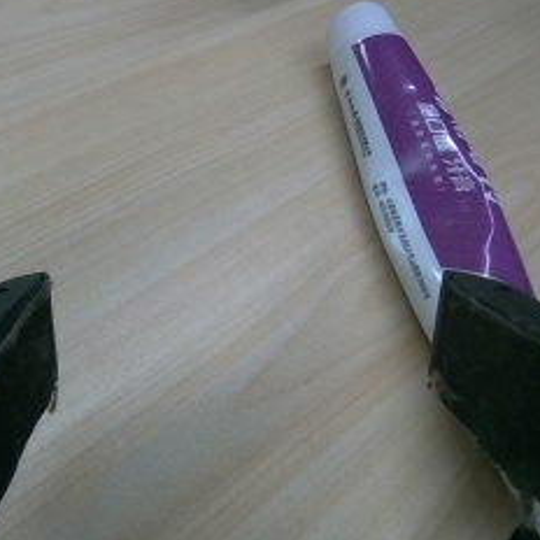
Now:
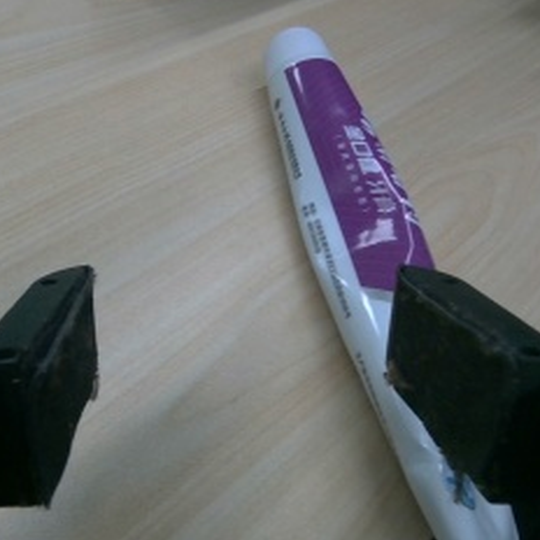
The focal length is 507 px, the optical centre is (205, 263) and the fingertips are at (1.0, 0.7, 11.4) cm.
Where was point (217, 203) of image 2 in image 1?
[283, 181]
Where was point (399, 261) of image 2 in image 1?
[477, 242]
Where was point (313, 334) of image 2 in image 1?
[386, 315]
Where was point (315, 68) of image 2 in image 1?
[383, 43]
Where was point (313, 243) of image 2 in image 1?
[385, 222]
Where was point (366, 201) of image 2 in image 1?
[442, 180]
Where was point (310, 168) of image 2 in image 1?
[381, 146]
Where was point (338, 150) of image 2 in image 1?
[412, 127]
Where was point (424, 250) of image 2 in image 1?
[505, 229]
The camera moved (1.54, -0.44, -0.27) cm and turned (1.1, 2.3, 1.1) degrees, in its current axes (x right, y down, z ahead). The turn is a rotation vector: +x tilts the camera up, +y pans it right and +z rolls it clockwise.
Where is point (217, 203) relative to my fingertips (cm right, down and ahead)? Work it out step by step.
In image 1: (283, 181)
Lens distortion: small
Corrected for the turn = (283, 181) rotated by (-1.1, -2.3, -1.1) degrees = (261, 190)
Disparity in x = 261 − 217 = 44 px
Pixels from centre = 261 − 205 = 56 px
Depth = (focal length × move right − pixels from centre × move ahead) / disparity = (507 × 1.54 − 56 × (-0.27)) / 44 = (780.78 − (-15.12)) / 44 = 795.9 / 44 = 18.1 cm
Right of the camera = (x − centre x) × depth / focal length = (217 − 205) × 18.1 / 507 = 0.4 cm
Down from the camera = (y − centre y) × depth / focal length = (203 − 263) × 18.1 / 507 = -2.1 cm
Offset = (right, down, depth) − fingertips = (0.4, -2.1, 18.1) − (1.0, 0.7, 11.4) = (-0.6, -2.8, 6.7) cm
Would the fingertips close on that exact spot? no
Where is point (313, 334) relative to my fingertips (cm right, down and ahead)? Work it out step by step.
In image 1: (386, 315)
Lens distortion: small
Corrected for the turn = (386, 315) rotated by (-1.1, -2.3, -1.1) degrees = (365, 321)
Disparity in x = 365 − 313 = 52 px
Pixels from centre = 365 − 205 = 160 px
Depth = (focal length × move right − pixels from centre × move ahead) / disparity = (507 × 1.54 − 160 × (-0.27)) / 52 = (780.78 − (-43.2)) / 52 = 823.98 / 52 = 15.8 cm
Right of the camera = (x − centre x) × depth / focal length = (313 − 205) × 15.8 / 507 = 3.4 cm
Down from the camera = (y − centre y) × depth / focal length = (334 − 263) × 15.8 / 507 = 2.2 cm
Offset = (right, down, depth) − fingertips = (3.4, 2.2, 15.8) − (1.0, 0.7, 11.4) = (2.4, 1.5, 4.4) cm
Would the fingertips close on that exact spot? no
